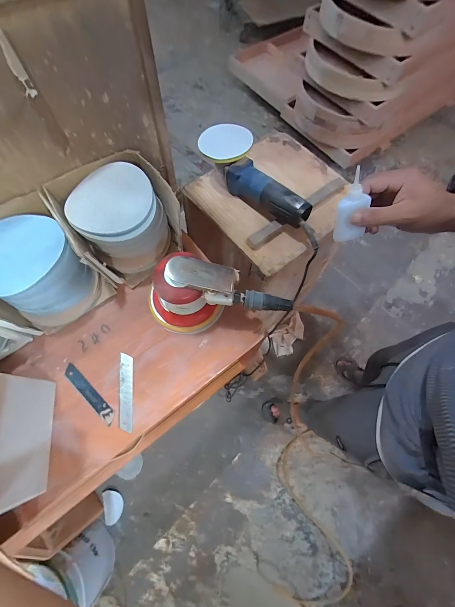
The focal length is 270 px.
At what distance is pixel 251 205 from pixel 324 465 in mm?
1111

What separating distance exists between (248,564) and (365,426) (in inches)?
35.64

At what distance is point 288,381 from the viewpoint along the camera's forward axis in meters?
1.300

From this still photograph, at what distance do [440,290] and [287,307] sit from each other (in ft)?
5.392

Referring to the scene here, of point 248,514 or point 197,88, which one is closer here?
point 248,514

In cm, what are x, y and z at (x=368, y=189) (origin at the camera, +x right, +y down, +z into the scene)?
(18.8, -15.1, 36.0)

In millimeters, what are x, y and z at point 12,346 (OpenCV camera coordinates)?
(-287, 58, 364)

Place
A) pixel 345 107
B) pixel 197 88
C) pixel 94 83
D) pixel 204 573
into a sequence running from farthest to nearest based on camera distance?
1. pixel 197 88
2. pixel 345 107
3. pixel 204 573
4. pixel 94 83

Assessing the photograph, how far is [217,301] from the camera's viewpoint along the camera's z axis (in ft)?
1.160

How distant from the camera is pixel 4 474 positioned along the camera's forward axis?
27.3 cm

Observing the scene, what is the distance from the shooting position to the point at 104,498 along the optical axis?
3.547 feet

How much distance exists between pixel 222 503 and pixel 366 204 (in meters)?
1.219

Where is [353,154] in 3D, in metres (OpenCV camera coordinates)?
(0.799, -0.944, 1.725)

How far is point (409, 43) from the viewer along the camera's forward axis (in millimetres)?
1281

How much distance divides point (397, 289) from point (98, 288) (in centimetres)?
161.3

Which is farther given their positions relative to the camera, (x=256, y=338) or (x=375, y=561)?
(x=375, y=561)

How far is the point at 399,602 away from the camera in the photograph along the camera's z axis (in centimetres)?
99.9

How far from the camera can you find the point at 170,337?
0.400m

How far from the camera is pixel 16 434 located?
29.5 cm

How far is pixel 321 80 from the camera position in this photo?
1402mm

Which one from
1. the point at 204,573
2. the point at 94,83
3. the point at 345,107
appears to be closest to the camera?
the point at 94,83

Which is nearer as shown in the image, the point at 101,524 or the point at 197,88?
the point at 101,524

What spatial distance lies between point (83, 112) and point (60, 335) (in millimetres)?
309
